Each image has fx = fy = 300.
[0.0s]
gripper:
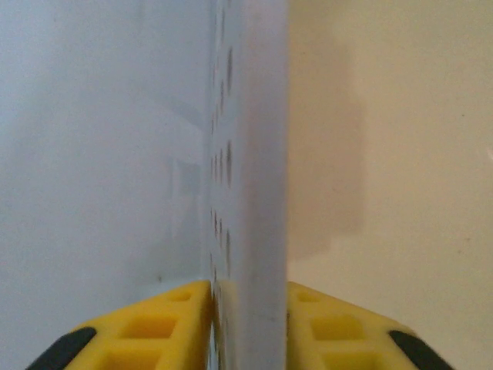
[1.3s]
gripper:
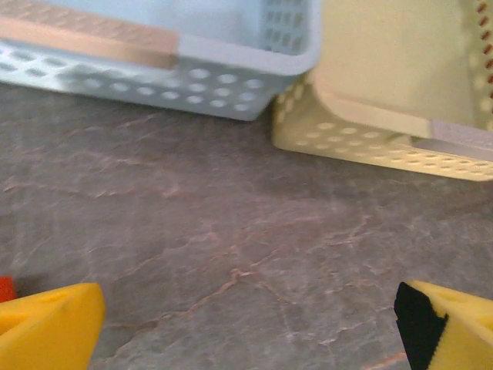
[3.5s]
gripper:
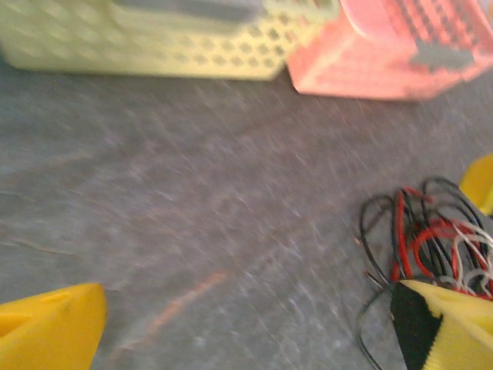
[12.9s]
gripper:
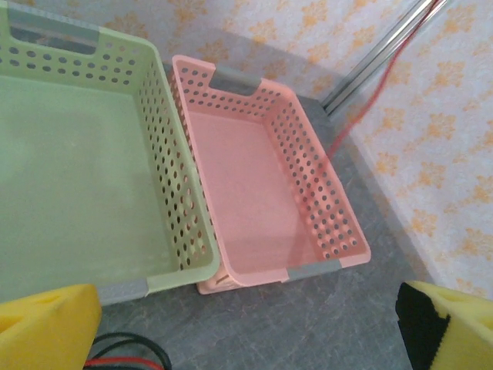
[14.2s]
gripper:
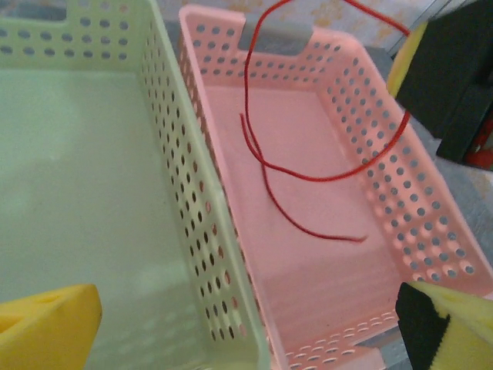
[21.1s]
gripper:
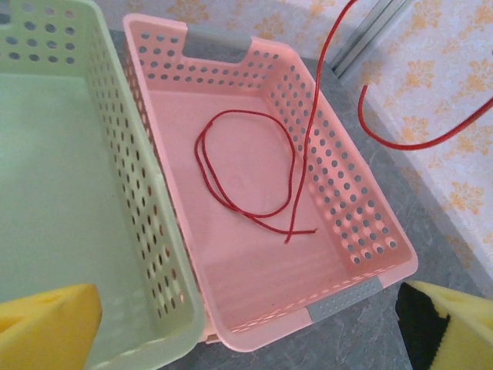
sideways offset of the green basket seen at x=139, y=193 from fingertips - 8.0 cm to the left
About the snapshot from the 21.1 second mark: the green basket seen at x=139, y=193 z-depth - 22.3 cm
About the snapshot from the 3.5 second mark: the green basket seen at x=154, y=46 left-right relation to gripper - left
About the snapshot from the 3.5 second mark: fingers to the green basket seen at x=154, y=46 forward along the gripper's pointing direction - 14.1 cm
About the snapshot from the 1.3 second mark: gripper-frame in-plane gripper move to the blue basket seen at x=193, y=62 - 2.5 cm to the left; 6.3 cm up
